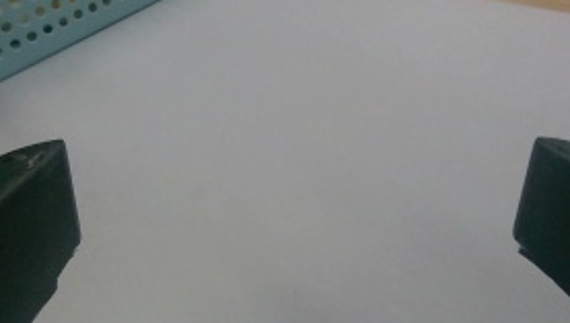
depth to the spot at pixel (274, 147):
26.6 centimetres
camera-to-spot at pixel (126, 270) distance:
20.9 centimetres
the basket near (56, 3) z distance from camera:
36.7 centimetres
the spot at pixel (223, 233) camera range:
22.1 centimetres
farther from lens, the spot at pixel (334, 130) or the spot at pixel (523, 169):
the spot at pixel (334, 130)
